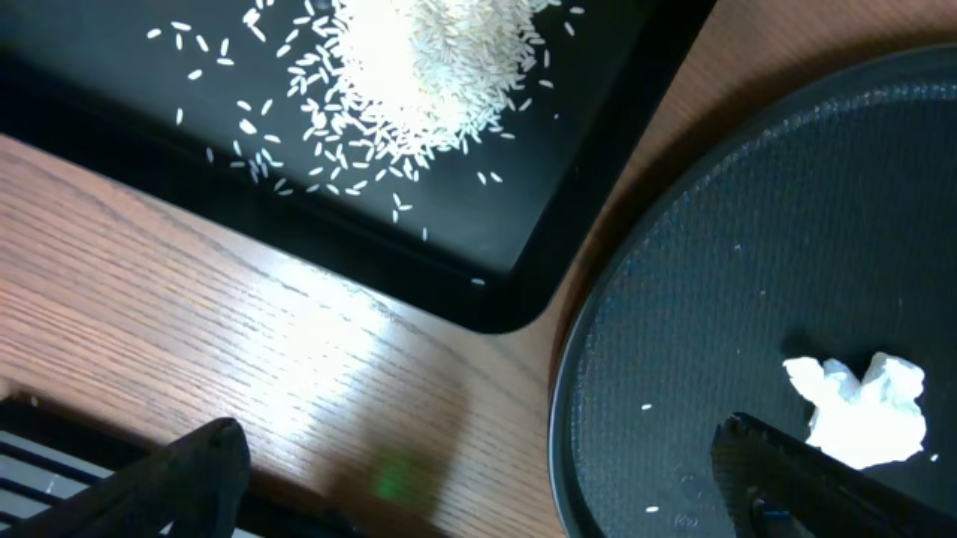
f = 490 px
<question>Getting the tissue at x=869, y=426 to the shallow black tray at x=97, y=88 means moving it which way on screen, right or left?</question>
<answer>left</answer>
<question>Which way in the frame, right or left, does the round tray at x=785, y=260 need to be nudged to align with the gripper?</question>
<answer>left</answer>
<question>If the robot picked up the round tray at x=785, y=260, which way would it have to carry it in the image to reach the shallow black tray at x=97, y=88, down or up?</question>
<answer>up</answer>
<question>Say whether the tissue at x=869, y=426 appears up or down from the round tray at x=785, y=260 in the image.</question>
<answer>down</answer>
